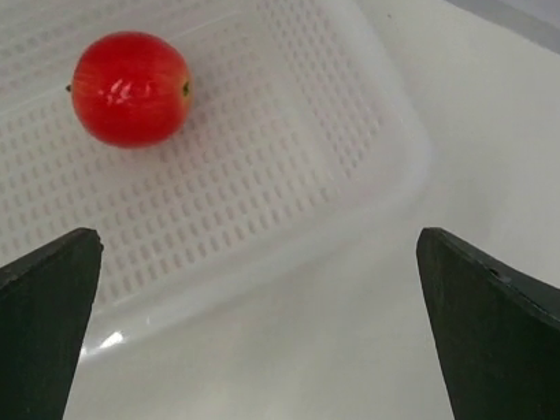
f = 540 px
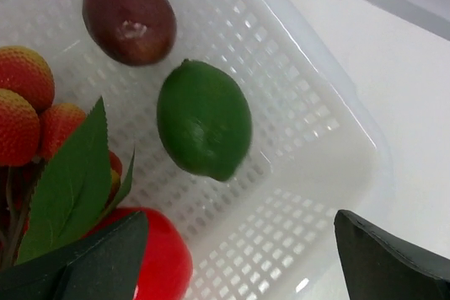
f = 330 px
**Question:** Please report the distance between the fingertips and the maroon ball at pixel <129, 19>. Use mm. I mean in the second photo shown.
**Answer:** about 154 mm

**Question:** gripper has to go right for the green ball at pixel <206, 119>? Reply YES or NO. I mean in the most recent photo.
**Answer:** NO

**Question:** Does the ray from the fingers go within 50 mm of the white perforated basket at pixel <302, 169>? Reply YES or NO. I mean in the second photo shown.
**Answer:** NO

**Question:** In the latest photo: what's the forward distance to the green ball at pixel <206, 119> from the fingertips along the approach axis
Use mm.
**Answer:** about 83 mm

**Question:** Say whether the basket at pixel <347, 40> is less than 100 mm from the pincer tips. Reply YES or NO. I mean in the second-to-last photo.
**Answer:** NO

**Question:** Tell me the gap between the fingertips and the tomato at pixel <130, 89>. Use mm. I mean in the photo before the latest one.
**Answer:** about 220 mm

